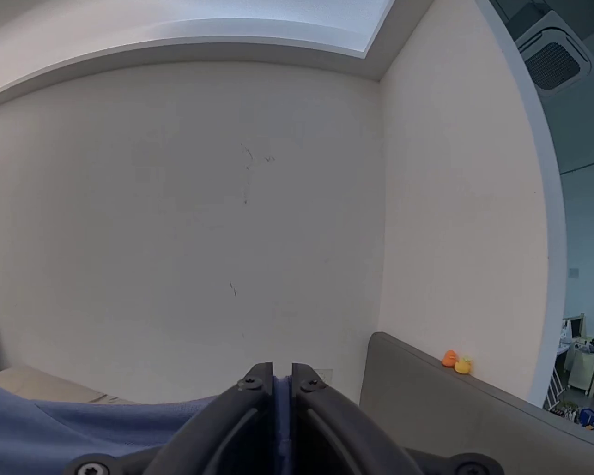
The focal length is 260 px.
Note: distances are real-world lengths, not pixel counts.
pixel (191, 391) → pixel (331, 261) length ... 0.891 meters
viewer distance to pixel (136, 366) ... 0.978 meters
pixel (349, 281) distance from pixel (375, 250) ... 0.194 meters
